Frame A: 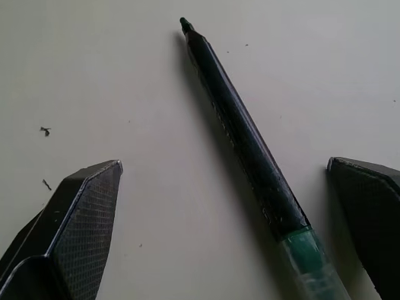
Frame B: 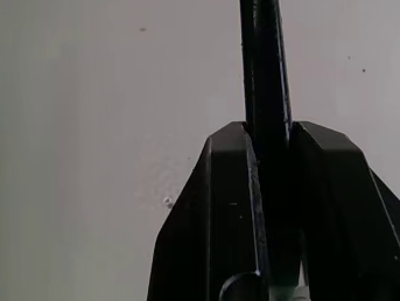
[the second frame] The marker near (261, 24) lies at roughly 0.093 m from the camera.
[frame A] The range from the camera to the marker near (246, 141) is 0.096 m.
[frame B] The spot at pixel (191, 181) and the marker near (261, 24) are 0.039 m apart.
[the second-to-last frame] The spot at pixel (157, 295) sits 0.085 m from the camera.
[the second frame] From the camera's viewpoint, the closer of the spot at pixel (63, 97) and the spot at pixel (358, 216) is the spot at pixel (358, 216).
